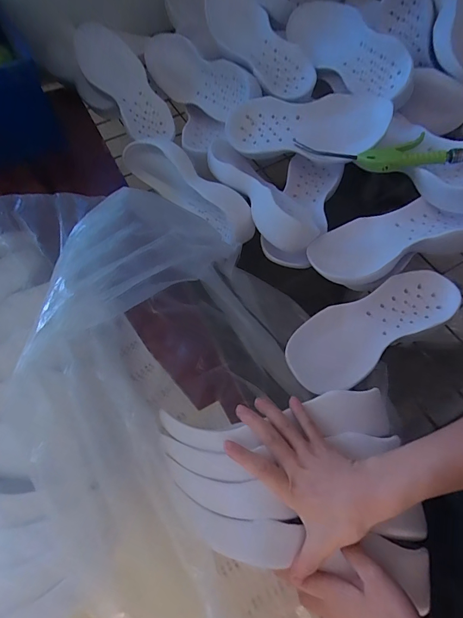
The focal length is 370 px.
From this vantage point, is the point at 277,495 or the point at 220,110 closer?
the point at 277,495

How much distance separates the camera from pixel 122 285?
0.433 metres

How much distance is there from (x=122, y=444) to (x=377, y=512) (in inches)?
10.13

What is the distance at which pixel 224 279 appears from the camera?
590mm

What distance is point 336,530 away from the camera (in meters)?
0.339

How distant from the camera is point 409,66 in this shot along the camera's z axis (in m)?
0.663

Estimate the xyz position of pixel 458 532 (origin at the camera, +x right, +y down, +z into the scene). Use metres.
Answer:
(0.231, 0.227, 0.374)

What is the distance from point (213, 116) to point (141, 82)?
183mm

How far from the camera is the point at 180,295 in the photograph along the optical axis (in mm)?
599

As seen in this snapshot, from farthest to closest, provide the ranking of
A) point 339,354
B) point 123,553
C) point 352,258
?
point 352,258
point 339,354
point 123,553

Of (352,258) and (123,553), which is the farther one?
(352,258)

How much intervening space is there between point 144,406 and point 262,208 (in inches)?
13.75

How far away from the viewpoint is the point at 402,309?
585 millimetres

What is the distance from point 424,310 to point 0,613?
62.7cm

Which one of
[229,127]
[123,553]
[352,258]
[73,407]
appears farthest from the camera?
[229,127]

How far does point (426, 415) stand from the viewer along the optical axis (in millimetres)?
538

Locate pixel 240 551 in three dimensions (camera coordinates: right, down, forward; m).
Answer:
(0.009, 0.232, 0.353)

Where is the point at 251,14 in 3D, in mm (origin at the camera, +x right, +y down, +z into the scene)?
(43, -621, 778)

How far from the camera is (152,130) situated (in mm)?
809

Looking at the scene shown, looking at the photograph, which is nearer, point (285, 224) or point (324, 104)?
point (285, 224)

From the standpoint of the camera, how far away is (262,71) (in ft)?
2.485

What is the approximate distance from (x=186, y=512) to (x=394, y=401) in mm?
344

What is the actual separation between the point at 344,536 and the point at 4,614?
1.000 ft
